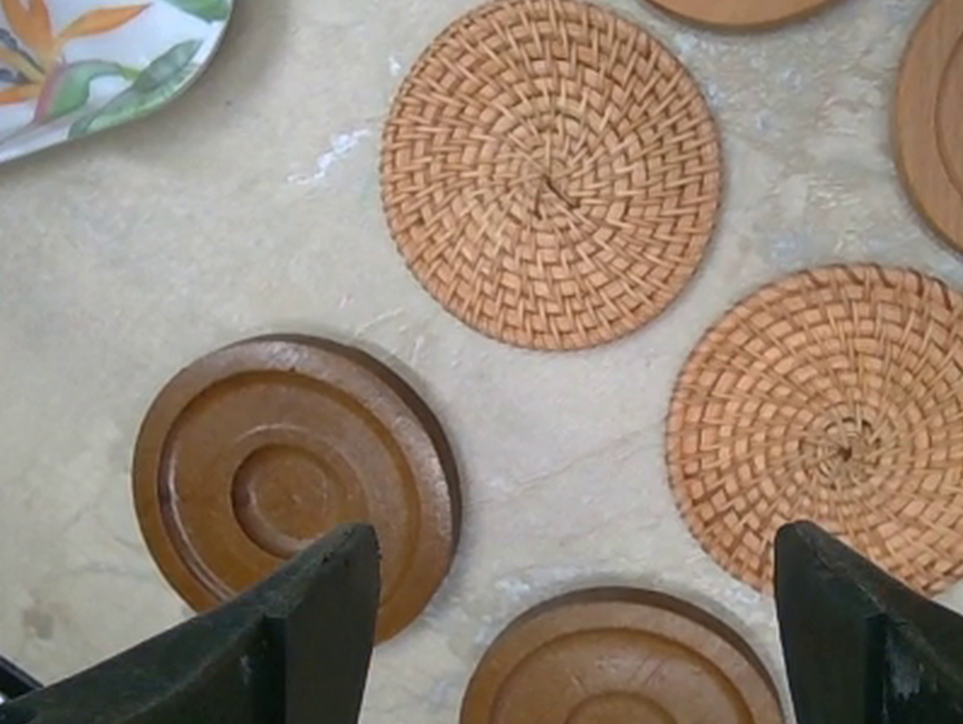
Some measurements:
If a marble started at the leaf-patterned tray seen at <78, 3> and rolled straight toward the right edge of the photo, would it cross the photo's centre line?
Yes.

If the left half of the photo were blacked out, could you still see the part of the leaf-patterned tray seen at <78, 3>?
No.

